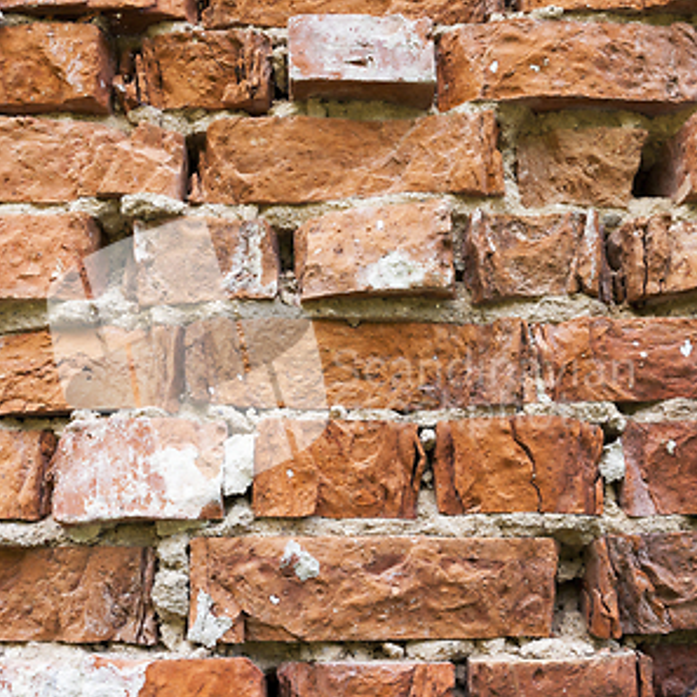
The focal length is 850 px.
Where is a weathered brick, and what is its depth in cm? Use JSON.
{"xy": [369, 590], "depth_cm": 58.5}
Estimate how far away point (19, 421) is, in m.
0.618
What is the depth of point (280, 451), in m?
0.597
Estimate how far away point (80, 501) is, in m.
0.584
